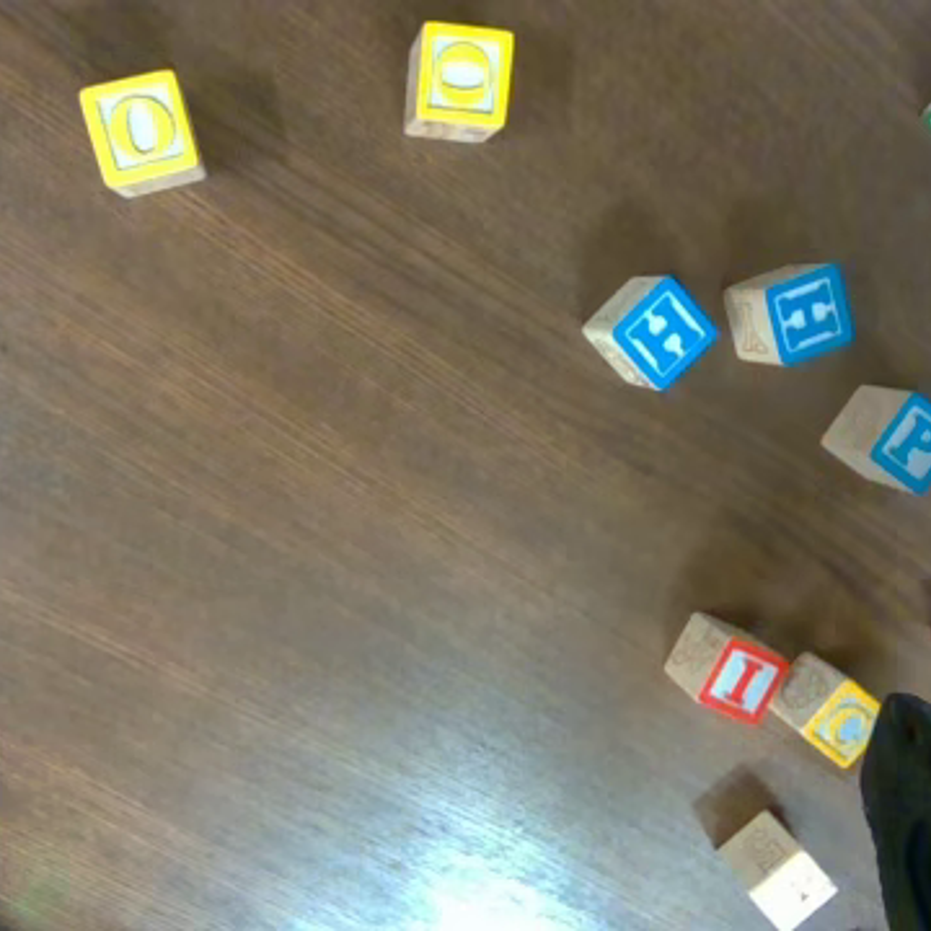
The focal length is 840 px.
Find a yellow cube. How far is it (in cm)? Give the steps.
Location: (461, 53)
Endpoints: (410, 78), (508, 87)
Apparent span = sqrt((508 - 410)^2 + (87 - 78)^2) = 98 px
True span ≈ 3.2 cm
Depth = focal length * true span / apparent span = 840 * 3.2 / 98 = 27.4 cm
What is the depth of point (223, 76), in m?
0.291
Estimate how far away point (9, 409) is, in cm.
30.3
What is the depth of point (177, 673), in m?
0.331
